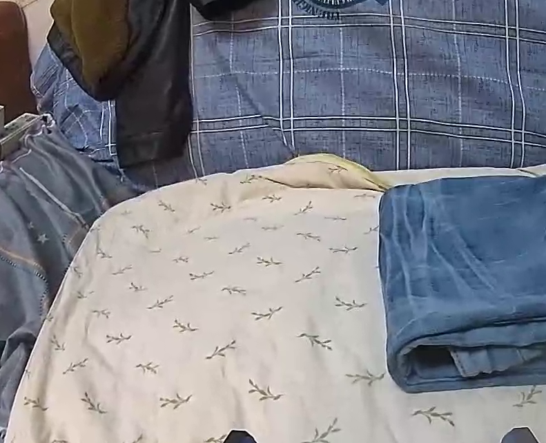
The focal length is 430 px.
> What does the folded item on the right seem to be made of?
Blue denim.
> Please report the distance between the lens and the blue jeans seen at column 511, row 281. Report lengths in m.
0.254 m
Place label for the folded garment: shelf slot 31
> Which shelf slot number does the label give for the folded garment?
The label gives shelf slot 31.
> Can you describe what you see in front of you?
A folded pair of blue jeans rests on a cream cloth with a leaf print, with blue plaid fabric behind it and dark and greyish-blue clothes to the left.
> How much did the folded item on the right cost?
Can't tell from the photo.
